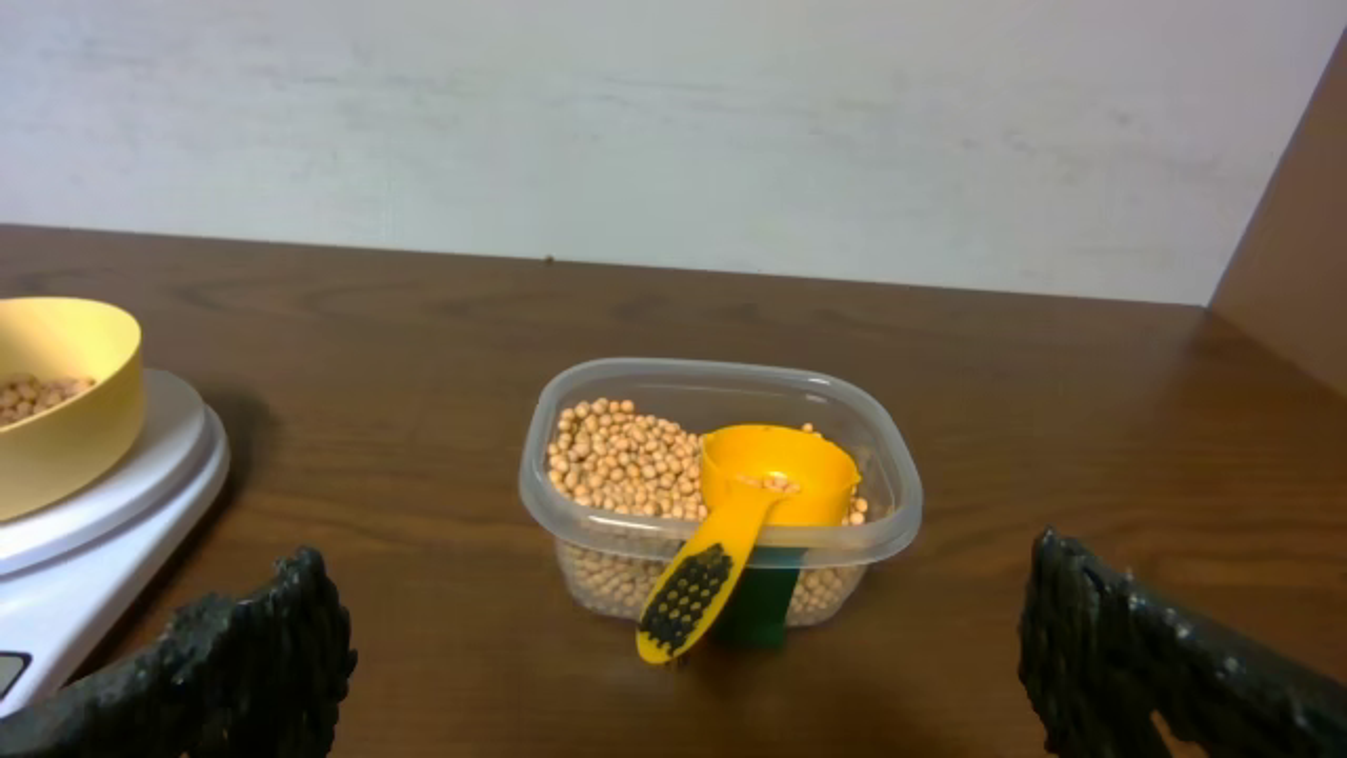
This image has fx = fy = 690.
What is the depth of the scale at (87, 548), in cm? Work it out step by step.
Physical span: about 4.6 cm
Edge pixels: (45, 508), (141, 588)
Span in the image = sqrt((141 - 45)^2 + (588 - 508)^2) = 125 px
Distance from the camera = focal length * physical span / span in the image = 690 * 4.6 / 125 = 25.4 cm
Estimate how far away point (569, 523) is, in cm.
24.0
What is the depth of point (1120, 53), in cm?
54.2
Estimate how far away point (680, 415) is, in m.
0.332
